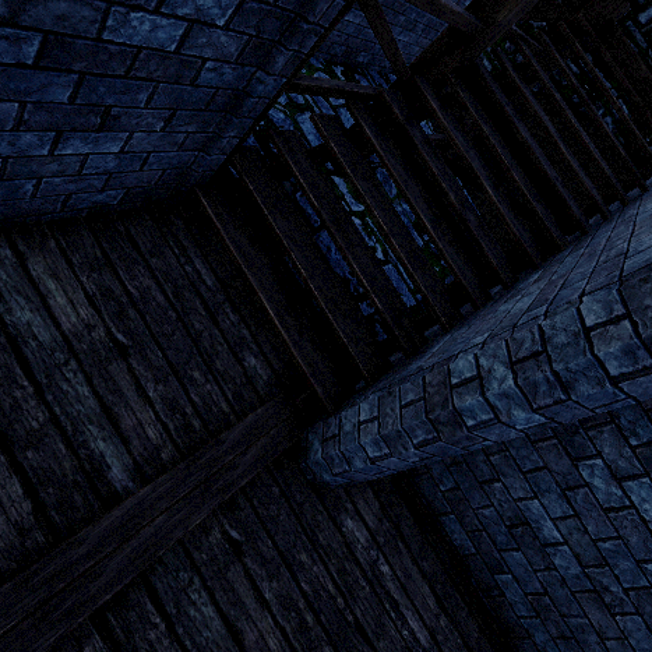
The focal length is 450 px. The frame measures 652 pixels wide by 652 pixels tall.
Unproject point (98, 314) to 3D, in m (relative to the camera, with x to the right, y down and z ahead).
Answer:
(-1.37, -0.08, 2.83)

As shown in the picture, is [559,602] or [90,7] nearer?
[90,7]

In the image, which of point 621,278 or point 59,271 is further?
point 59,271

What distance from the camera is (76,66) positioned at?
188 cm

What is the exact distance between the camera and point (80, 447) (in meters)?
2.50

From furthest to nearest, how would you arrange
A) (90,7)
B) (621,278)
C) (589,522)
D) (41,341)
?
(589,522) > (41,341) > (621,278) > (90,7)

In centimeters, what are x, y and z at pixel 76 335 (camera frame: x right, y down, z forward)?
(-142, 4, 270)

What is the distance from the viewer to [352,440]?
290cm

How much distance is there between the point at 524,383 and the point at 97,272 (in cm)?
259

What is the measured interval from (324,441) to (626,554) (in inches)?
83.1

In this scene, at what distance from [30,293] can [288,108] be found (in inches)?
144

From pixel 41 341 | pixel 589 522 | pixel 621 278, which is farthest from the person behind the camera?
pixel 589 522

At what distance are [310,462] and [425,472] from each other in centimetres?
108

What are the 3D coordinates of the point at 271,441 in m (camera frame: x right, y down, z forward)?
(-0.36, 0.77, 3.17)

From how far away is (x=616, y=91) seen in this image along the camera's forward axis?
292 inches

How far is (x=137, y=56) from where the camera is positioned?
199 centimetres

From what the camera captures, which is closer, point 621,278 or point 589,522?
point 621,278

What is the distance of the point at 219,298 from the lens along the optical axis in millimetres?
3419

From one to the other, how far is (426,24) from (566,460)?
701 centimetres

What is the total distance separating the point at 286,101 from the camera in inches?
203

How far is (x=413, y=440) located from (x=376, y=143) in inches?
99.9

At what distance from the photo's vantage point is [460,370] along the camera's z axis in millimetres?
2384

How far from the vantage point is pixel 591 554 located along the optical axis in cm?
308
